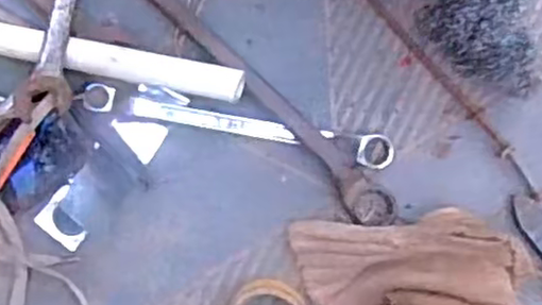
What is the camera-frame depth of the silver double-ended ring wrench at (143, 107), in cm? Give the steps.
Opposite edges: (80, 97), (395, 156)
Actual size across the line of sight ≈ 20.5 cm
Size in pixels = √((395 − 80)² + (156 − 97)²) = 320 px
Focal length ≈ 710 px
Depth = focal length × actual size / size in pixels = 710 × 20.5 / 320 = 45.5 cm
